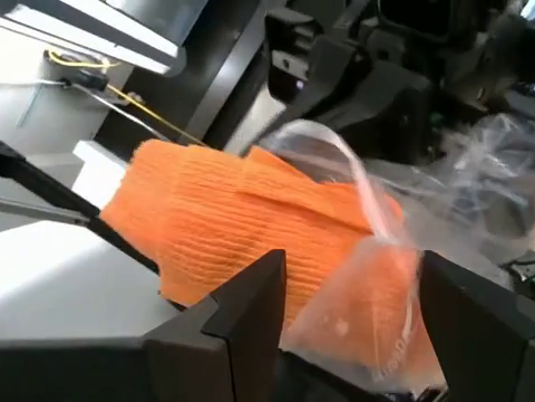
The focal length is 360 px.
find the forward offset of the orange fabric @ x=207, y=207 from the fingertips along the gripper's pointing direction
1.7 cm forward.

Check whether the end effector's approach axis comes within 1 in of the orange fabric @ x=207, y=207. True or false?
False

